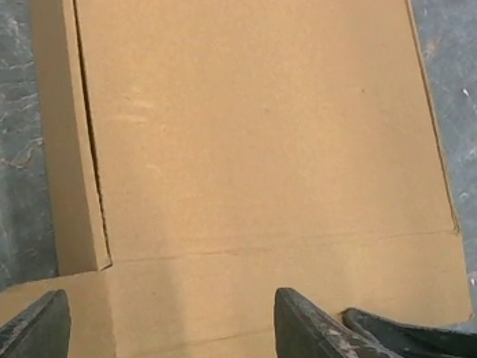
With respect to the gripper tips, the lateral displacement of the neat carton @ [242, 150] is 0.039 m to the right.
From the lens, the neat carton @ [242, 150] is about 0.278 m away.
